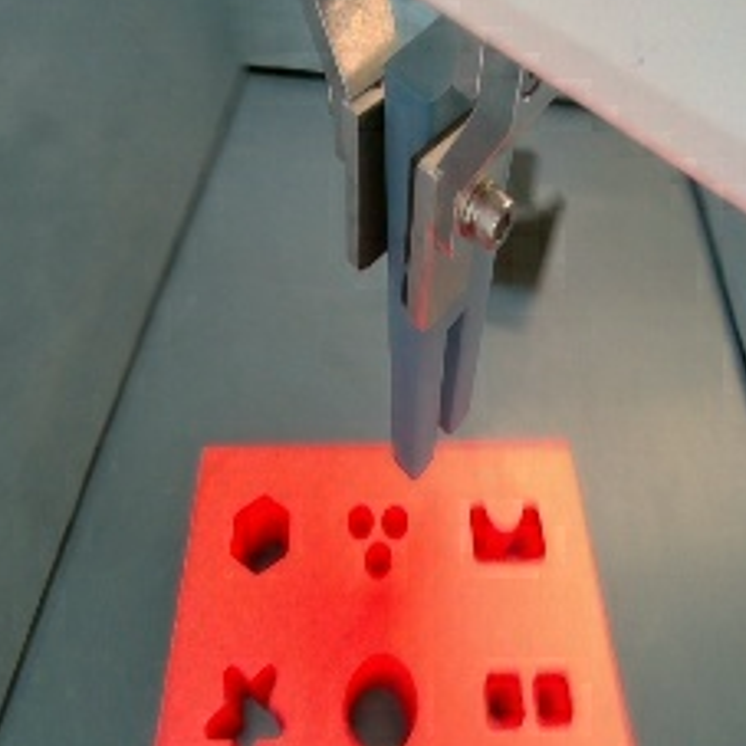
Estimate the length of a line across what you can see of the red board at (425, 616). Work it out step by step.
Real size ≈ 22.7 cm
Opposite edges: (179, 616), (603, 616)
Size in the image = 603 - 179 = 424 px
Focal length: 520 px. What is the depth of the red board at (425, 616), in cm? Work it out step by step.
Distance = focal length * real size / size in the image = 520 * 22.7 / 424 = 27.8 cm
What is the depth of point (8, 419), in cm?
32.6
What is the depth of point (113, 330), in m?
0.40
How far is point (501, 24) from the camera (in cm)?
7.3
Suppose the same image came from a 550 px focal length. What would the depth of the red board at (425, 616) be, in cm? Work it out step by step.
Distance = focal length * real size / size in the image = 550 * 22.7 / 424 = 29.4 cm
